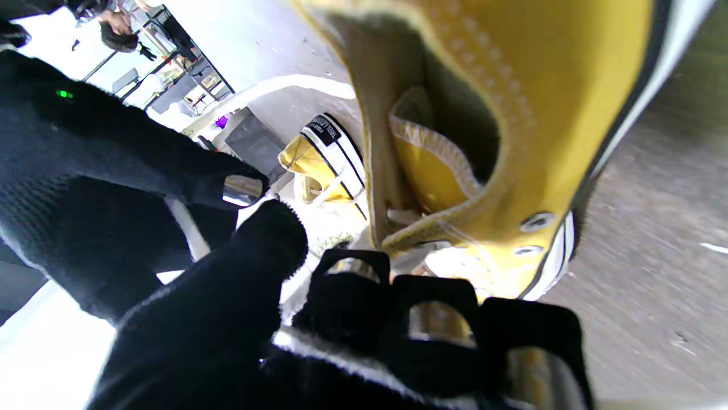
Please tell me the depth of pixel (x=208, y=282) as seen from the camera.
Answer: 3.5 inches.
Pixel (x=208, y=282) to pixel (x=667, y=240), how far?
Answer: 5.9 inches.
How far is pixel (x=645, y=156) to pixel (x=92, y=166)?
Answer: 7.3 inches.
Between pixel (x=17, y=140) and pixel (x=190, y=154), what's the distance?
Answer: 2.2 inches.
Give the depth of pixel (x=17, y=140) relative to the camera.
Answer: 4.2 inches.
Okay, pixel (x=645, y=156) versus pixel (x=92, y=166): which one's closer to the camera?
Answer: Pixel (x=645, y=156).
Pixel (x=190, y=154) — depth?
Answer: 5.0 inches.
